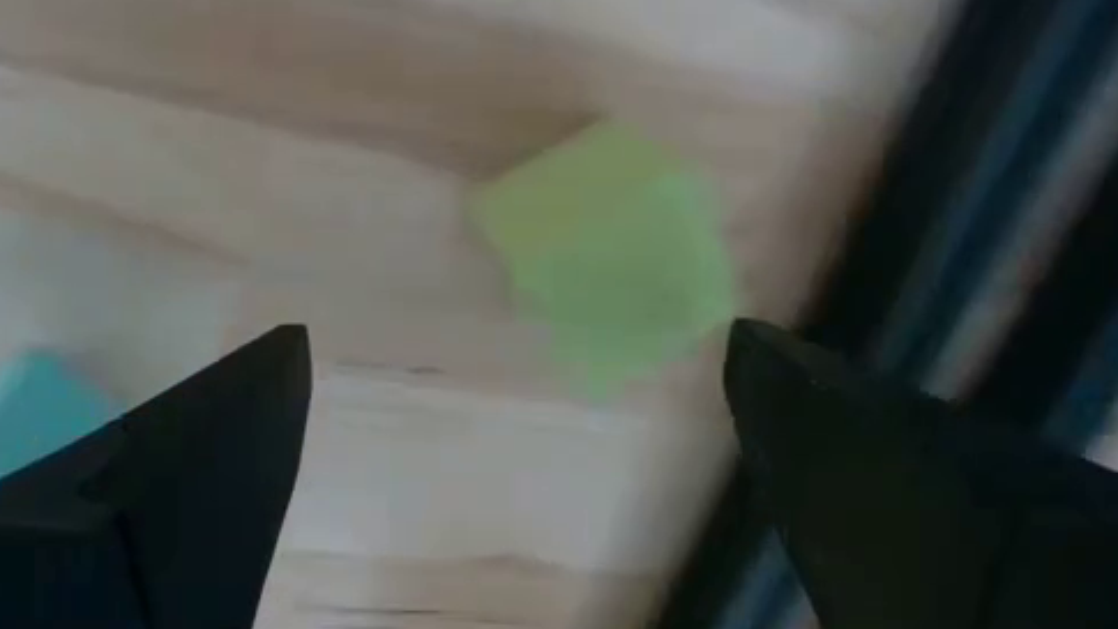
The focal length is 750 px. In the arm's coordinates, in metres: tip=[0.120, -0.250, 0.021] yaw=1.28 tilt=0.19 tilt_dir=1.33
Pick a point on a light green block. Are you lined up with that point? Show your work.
Light green block: pixel (602, 201)
Spot straight below the gripper: (471, 263)
Error right in the picture: about 0.019 m
Error up in the picture: about 0.015 m
Picture right, in the arm's axes = (cos(yaw), sin(yaw)) = (cos(1.28), sin(1.28)) = (0.287, 0.958)
Picture up, in the arm's axes = (-sin(yaw), cos(yaw)) = (-0.958, 0.287)
Move = error right * picture right + error up * picture up = 0.019 * (0.287, 0.958) + 0.015 * (-0.958, 0.287) = (-0.009, 0.023) m
Goal = tip + move = (0.120, -0.250) + (-0.009, 0.023) = (0.111, -0.227) m
Length of the move = sqrt((-0.009)^2 + 0.023^2) = 0.025 m
Lined up (within 0.02 m)? 0.025 >= 0.02, so no
